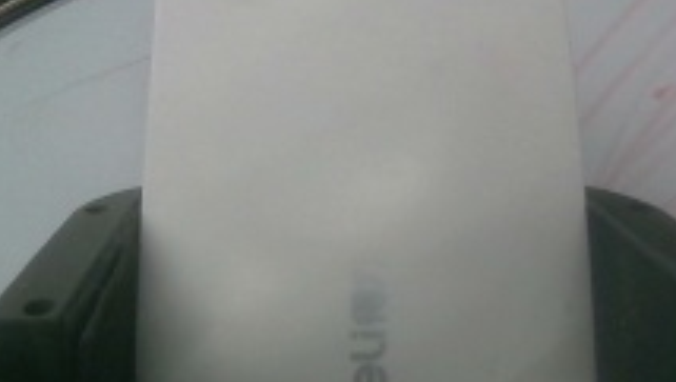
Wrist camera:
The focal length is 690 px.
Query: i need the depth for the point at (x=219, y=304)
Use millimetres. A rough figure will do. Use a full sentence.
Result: The z-distance from the camera to the point at (x=219, y=304) is 88 mm.
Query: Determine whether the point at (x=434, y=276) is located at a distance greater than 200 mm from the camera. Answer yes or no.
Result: no
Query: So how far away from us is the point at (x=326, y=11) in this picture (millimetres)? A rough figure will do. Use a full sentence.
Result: The range from the camera to the point at (x=326, y=11) is 97 mm.
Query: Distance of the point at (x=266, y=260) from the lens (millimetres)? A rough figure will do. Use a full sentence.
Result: The distance from the camera to the point at (x=266, y=260) comes out to 90 mm.
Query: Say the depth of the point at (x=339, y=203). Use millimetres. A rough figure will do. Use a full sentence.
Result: Seen from the camera, the point at (x=339, y=203) lies at a depth of 92 mm.
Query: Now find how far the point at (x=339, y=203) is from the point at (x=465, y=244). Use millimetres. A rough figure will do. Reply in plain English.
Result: Straight-line distance, the point at (x=465, y=244) to the point at (x=339, y=203): 18 mm.
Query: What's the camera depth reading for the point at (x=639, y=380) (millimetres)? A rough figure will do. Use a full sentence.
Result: Measured from the camera, the point at (x=639, y=380) is 83 mm away.
